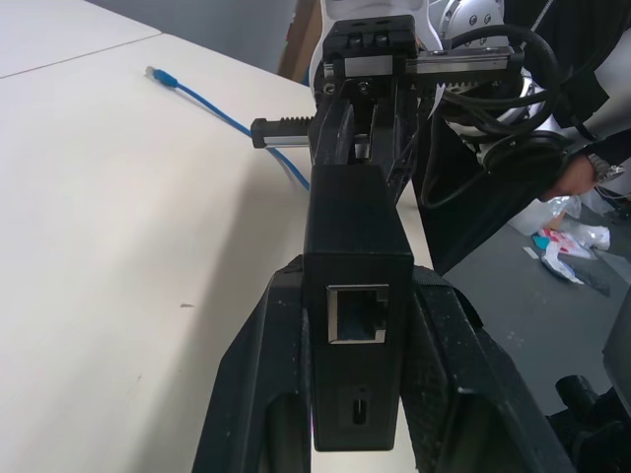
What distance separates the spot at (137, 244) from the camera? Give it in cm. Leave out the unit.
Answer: 23.4
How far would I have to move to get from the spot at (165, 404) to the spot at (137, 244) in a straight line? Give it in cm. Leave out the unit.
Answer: 10.5
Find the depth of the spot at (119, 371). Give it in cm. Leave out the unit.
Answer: 17.0
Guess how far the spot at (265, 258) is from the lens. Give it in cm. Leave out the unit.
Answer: 26.4
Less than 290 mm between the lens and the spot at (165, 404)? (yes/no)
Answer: yes
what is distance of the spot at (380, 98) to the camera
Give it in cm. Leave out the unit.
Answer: 15.9
